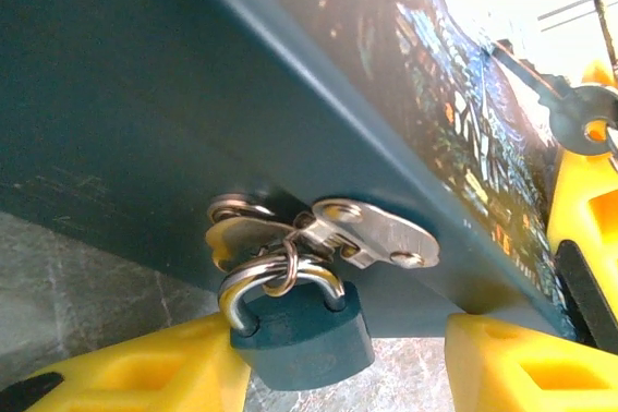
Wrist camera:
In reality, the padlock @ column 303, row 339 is 1 inch wide.
